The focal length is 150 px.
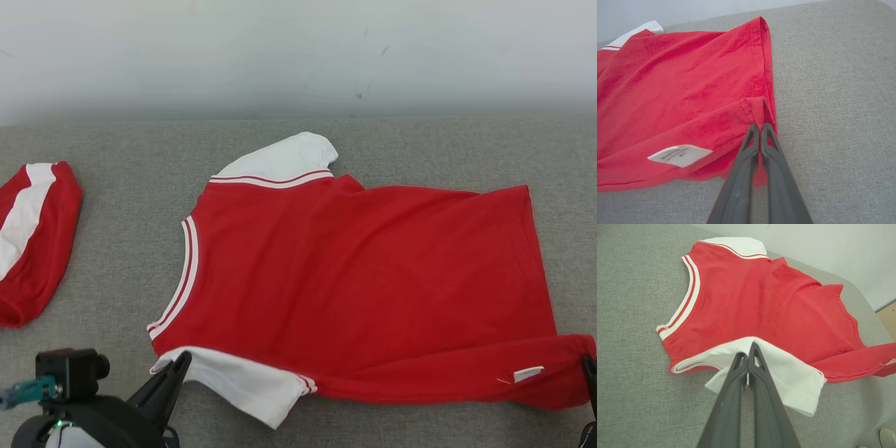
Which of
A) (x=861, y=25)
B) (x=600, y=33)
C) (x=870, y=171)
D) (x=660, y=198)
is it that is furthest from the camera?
(x=600, y=33)

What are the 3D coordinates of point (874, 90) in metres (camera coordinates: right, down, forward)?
(0.170, -0.029, 0.183)

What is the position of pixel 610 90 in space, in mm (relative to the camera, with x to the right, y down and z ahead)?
(-214, -34, 258)

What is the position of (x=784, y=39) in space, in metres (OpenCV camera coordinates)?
(0.066, -0.128, 0.262)

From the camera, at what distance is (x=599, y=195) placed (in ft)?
0.65

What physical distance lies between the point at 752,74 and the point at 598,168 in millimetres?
221

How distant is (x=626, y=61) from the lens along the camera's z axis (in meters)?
0.27

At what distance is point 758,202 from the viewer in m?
0.16

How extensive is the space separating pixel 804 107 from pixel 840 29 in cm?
19.0

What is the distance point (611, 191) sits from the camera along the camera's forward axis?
19.6 cm

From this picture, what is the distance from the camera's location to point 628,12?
1.693 feet

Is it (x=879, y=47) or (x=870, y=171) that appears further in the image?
(x=879, y=47)

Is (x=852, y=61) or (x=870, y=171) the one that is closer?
(x=870, y=171)

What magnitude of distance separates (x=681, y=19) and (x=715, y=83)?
0.45 meters

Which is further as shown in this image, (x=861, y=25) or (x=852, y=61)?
(x=861, y=25)

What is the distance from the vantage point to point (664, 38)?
0.28 m

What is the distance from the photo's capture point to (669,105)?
0.22 meters

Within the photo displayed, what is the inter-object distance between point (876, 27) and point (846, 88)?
0.587 ft

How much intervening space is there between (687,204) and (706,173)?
0.04 metres

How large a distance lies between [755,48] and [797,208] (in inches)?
9.56

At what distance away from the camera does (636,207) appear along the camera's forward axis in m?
0.18

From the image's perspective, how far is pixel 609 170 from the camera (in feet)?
0.62

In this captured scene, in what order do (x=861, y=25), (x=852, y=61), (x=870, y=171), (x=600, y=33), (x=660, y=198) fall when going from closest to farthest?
(x=870, y=171) < (x=660, y=198) < (x=852, y=61) < (x=861, y=25) < (x=600, y=33)
